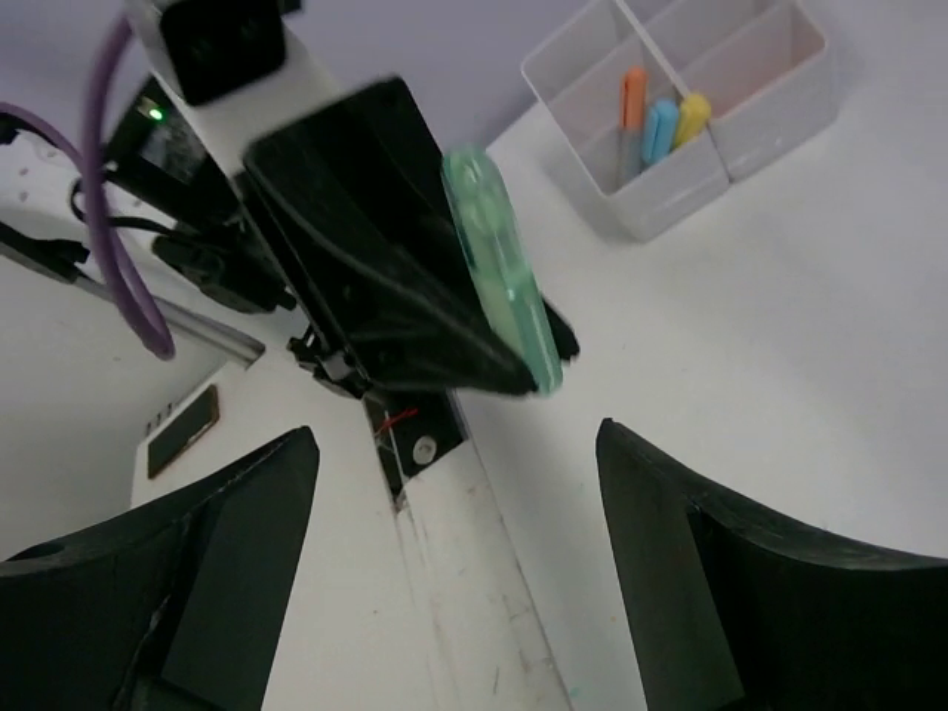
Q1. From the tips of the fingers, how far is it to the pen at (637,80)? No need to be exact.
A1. 15 inches, roughly.

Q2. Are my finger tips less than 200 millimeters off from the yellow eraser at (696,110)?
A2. nope

